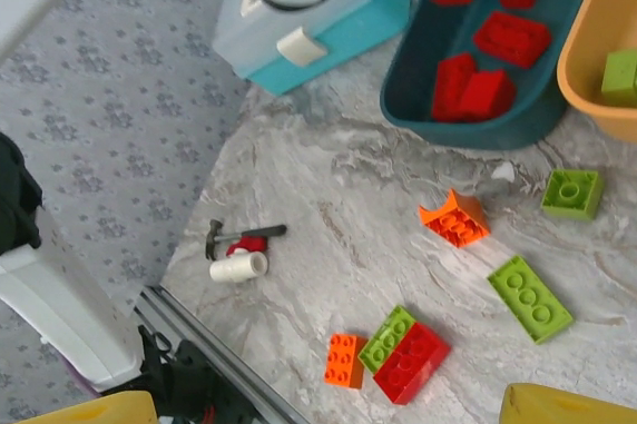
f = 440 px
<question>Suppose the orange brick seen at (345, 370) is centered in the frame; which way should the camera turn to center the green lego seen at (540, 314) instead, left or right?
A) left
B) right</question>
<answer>B</answer>
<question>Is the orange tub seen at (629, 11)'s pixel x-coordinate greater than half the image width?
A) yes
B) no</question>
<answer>A</answer>
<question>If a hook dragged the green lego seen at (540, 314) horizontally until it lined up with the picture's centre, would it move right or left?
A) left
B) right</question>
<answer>A</answer>
